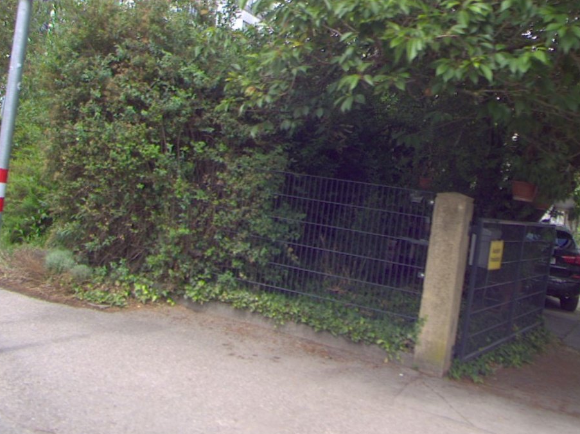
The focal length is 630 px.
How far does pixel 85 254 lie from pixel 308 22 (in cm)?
371

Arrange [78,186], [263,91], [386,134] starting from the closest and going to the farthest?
[263,91] < [78,186] < [386,134]

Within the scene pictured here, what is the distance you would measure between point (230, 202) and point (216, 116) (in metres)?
0.82

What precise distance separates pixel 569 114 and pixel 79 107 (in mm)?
4422

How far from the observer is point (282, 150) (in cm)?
703

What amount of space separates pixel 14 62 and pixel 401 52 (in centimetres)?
843

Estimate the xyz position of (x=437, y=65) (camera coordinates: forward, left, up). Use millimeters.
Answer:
(3825, -907, 903)

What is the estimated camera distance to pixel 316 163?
25.5ft

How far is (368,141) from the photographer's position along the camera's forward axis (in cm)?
1102

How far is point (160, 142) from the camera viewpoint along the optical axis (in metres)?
5.87

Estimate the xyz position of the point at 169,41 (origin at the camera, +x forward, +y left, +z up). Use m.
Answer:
(5.92, 1.14, 1.59)

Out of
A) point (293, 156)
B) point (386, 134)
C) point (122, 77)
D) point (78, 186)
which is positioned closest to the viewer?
point (122, 77)

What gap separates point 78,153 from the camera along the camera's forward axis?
6262 mm

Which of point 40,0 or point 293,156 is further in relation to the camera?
point 293,156

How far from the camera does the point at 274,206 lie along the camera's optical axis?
6.08 metres

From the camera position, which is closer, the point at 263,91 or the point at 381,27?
the point at 381,27

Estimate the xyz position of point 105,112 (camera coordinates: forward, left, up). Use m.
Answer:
(6.10, 1.77, 0.97)

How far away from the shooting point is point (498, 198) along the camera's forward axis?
24.3 feet

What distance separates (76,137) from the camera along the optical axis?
6.12 m

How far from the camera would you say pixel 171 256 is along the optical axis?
6140 millimetres

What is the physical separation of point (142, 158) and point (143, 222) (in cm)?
65

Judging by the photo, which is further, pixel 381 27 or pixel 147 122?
pixel 147 122

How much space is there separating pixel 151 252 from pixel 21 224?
7.19 feet
